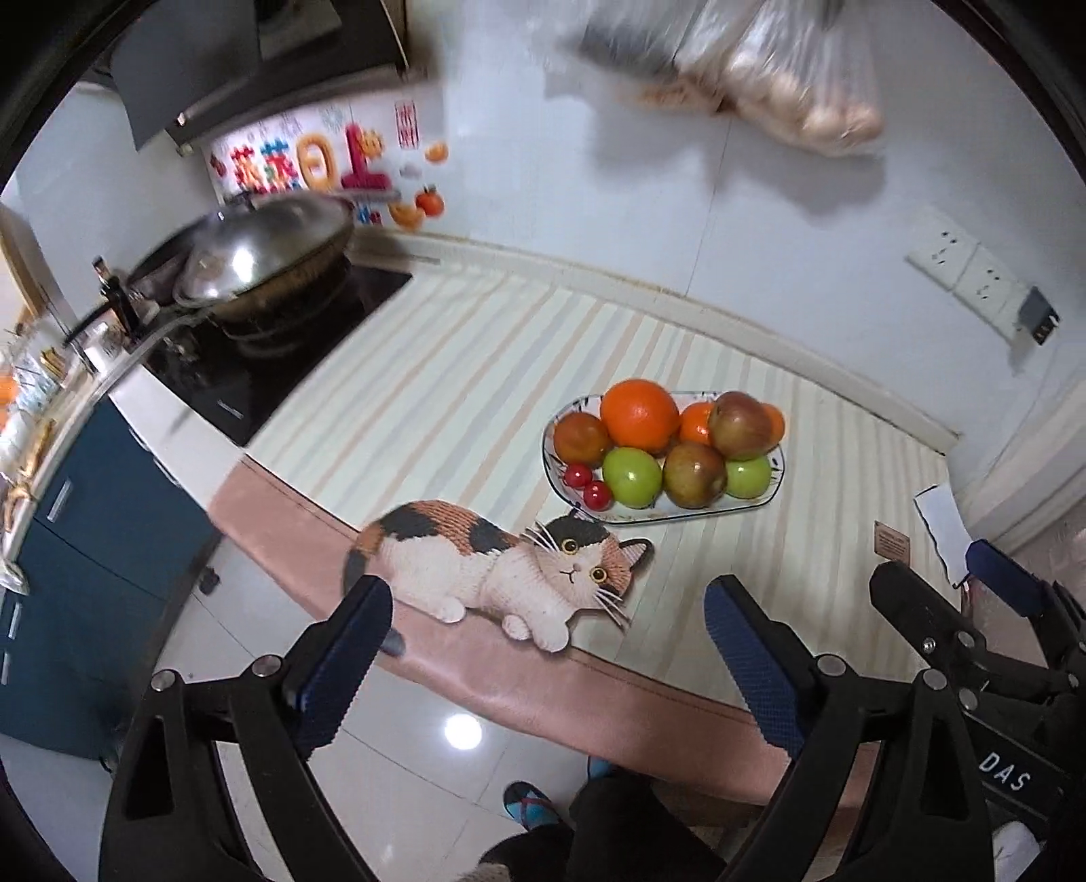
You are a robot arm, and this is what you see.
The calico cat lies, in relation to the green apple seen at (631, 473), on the left side of it in the image.
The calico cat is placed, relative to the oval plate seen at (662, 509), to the left in this shot.
